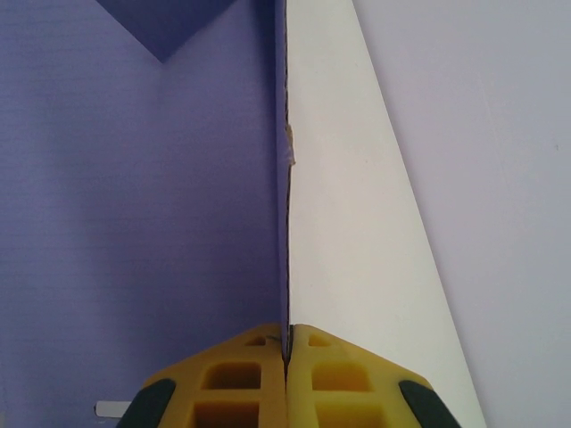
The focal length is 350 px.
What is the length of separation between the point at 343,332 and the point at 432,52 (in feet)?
1.19

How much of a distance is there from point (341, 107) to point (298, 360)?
36.1 centimetres

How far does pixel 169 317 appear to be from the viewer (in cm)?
12.7

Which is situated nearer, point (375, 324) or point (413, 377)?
point (413, 377)

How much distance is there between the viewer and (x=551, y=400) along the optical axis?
0.49 m

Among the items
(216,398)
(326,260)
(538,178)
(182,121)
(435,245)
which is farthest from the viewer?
(435,245)

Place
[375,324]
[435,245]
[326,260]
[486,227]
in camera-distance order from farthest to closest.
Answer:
1. [435,245]
2. [486,227]
3. [375,324]
4. [326,260]

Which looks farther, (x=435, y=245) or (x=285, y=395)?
(x=435, y=245)

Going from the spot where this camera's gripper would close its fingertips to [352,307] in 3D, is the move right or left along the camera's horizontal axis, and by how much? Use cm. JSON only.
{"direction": "right", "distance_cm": 6.3}

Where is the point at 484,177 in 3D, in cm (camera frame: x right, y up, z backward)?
(25.6, 4.6, -44.9)

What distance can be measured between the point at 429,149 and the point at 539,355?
12.78 inches

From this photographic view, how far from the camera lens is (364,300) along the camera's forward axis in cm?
35.7

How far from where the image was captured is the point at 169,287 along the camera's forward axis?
0.415 feet

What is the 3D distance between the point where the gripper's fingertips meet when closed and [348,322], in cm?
25.1

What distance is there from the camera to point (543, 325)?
0.46 meters

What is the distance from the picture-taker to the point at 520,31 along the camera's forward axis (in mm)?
382

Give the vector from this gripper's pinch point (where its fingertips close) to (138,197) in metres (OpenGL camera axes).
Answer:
(-0.055, 0.041, -0.033)

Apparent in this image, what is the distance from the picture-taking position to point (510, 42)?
0.39 meters

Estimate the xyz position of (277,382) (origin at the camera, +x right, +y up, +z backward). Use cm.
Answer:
(-0.2, -3.1, -6.4)

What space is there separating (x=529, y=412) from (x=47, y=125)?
68.0 cm

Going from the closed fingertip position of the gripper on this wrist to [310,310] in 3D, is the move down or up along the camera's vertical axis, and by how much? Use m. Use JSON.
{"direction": "down", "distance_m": 0.046}

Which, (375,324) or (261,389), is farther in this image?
(375,324)

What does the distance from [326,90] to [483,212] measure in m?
0.27

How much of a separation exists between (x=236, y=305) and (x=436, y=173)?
43.7 centimetres

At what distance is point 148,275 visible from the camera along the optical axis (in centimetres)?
12.7

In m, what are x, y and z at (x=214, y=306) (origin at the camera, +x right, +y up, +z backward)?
(-0.026, -0.033, -0.124)

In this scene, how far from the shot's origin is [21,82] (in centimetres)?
12.9
